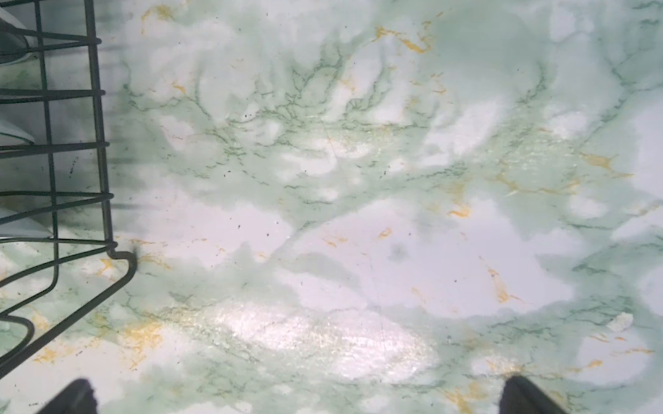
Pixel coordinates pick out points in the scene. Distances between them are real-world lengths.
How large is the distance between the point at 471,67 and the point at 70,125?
0.781 ft

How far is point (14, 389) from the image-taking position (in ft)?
0.97

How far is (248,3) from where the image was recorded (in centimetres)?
21.3

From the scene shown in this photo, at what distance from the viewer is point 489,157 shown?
0.20 m

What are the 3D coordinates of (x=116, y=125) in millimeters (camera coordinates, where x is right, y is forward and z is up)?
(-132, 242, 47)

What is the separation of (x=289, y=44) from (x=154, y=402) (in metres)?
0.23

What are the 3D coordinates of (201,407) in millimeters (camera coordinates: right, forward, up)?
(-81, 264, -116)

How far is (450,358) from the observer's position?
22.6 cm

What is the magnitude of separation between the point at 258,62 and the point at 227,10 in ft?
0.11

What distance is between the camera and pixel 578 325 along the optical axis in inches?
8.31

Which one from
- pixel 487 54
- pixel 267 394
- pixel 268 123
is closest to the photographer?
pixel 487 54

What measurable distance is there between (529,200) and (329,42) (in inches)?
4.74

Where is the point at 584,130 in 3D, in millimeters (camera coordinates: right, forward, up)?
(113, 195, 33)

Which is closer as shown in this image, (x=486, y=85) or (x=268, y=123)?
(x=486, y=85)

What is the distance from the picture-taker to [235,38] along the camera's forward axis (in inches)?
8.58

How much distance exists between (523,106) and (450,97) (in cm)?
3.2

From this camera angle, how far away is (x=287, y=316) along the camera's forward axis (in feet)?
0.79

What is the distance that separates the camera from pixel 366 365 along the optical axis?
0.24 metres

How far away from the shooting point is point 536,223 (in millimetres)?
206

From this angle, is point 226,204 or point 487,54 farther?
point 226,204

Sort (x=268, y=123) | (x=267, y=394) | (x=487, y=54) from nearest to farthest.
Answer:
(x=487, y=54) → (x=268, y=123) → (x=267, y=394)

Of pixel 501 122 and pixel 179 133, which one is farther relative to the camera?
pixel 179 133

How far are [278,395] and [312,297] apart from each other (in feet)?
0.20
